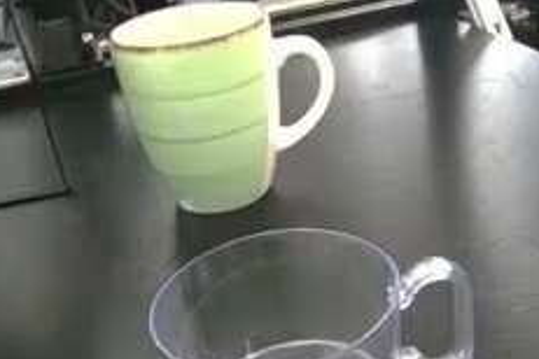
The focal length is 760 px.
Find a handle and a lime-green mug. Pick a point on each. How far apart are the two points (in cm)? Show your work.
Handle: at (295, 45), depth ~ 43.9 cm
Lime-green mug: at (197, 52), depth ~ 38.0 cm
Gap in the image plane ~ 5.1 cm
Depth gap = 43.9 - 38.0 = 5.9 cm
Straight-line distance = sqrt(gap in the image plane**2 + depth gap**2) = sqrt(5.1**2 + 5.9**2) = 7.8 cm
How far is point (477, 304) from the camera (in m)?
0.33
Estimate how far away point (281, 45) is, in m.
0.43
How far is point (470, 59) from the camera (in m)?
0.60
